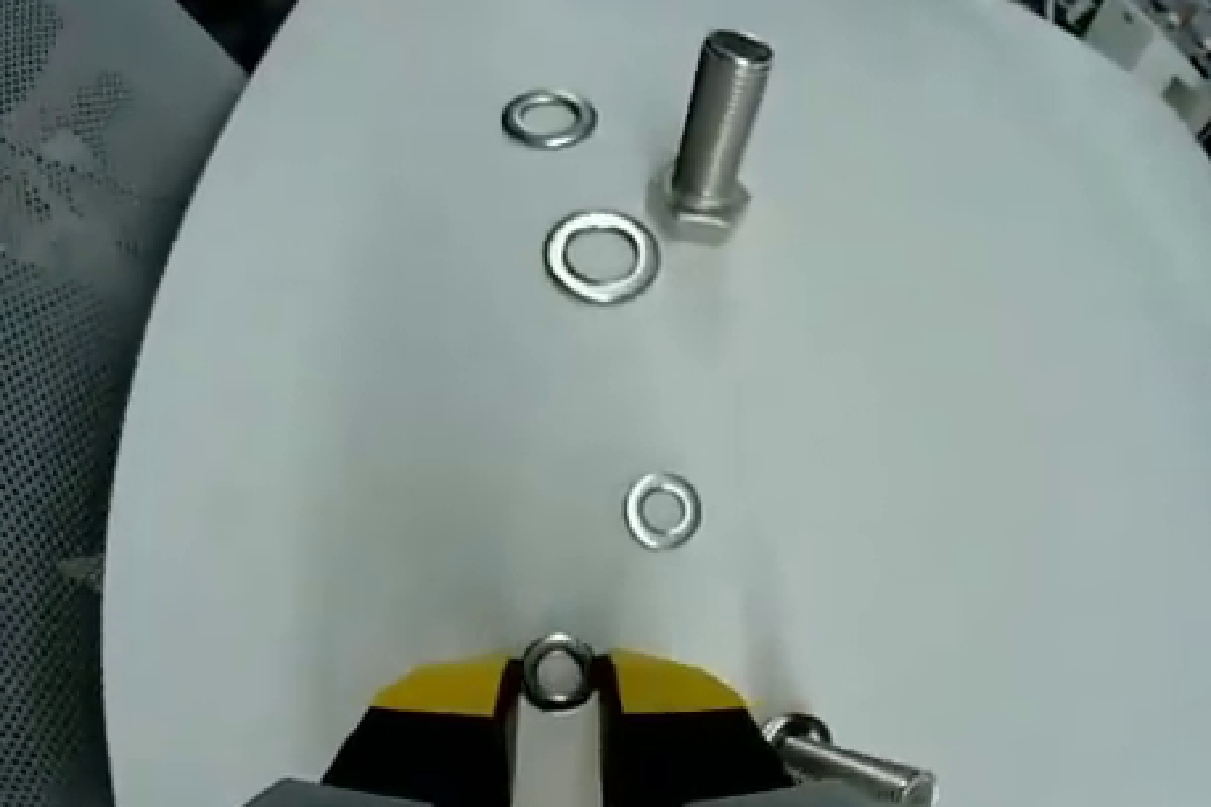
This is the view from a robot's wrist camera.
At what distance from the camera does the small washer at column 588, row 223 appear? Report lengths in mm. Roughly 175 mm from the viewpoint.
Estimate how far from the lens the smaller washer at column 657, row 482 is. Report lengths in mm. The camera is 142 mm from the smaller washer at column 657, row 482.
Tell me how wide the small washer at column 588, row 223 is. Report lengths in mm. Just about 35 mm.
